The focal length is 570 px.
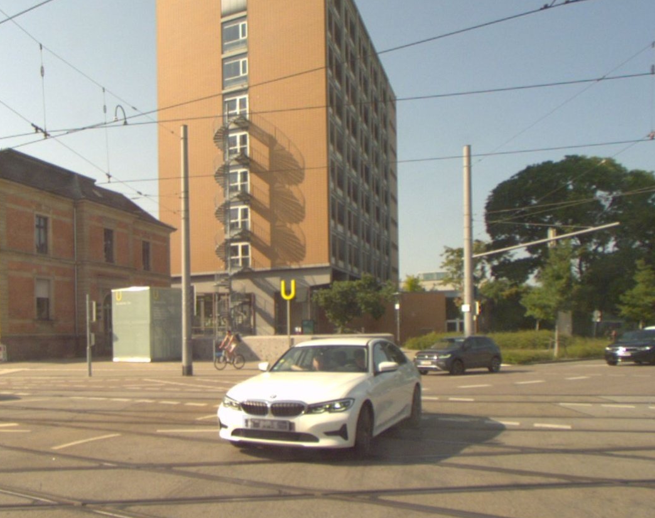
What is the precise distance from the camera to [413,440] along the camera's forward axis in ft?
26.6

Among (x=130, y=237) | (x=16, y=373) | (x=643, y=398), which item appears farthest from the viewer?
(x=130, y=237)

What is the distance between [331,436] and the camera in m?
6.88

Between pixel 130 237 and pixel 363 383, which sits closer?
pixel 363 383

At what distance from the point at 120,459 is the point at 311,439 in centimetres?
263

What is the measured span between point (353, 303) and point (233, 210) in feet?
49.5

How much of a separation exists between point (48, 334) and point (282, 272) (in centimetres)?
2605

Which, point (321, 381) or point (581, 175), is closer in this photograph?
point (321, 381)

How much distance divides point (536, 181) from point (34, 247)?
179 ft

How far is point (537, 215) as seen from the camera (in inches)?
2789

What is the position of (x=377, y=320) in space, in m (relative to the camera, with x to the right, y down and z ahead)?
(3.85, 5.52, 52.50)

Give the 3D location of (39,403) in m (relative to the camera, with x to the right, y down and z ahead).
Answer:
(-6.83, 3.36, 12.16)

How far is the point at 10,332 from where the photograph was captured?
30.3 m

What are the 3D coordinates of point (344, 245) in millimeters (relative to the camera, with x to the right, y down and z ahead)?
(1064, -1220, 61249)

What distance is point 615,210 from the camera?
217 feet

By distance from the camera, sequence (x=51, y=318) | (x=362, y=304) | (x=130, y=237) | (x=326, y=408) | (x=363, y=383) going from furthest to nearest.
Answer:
(x=362, y=304)
(x=130, y=237)
(x=51, y=318)
(x=363, y=383)
(x=326, y=408)

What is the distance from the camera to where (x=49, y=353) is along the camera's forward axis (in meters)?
33.4

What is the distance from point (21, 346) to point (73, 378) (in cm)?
1215

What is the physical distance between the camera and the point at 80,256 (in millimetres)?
36817

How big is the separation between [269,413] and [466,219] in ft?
82.7

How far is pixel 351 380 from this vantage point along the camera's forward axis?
7.40 metres

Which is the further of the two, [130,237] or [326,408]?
[130,237]

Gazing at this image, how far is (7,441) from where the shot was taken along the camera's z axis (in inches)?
303
